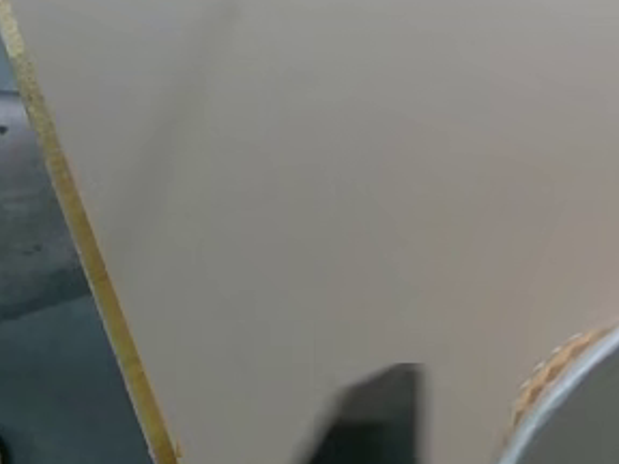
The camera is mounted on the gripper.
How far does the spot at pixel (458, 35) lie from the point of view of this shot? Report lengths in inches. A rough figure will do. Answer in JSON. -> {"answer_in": 6}
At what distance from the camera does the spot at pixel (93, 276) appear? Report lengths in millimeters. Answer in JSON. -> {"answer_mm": 167}
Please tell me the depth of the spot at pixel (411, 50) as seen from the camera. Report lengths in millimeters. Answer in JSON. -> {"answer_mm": 157}
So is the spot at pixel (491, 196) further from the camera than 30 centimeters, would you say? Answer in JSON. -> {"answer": false}
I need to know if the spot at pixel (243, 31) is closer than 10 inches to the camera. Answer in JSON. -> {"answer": true}
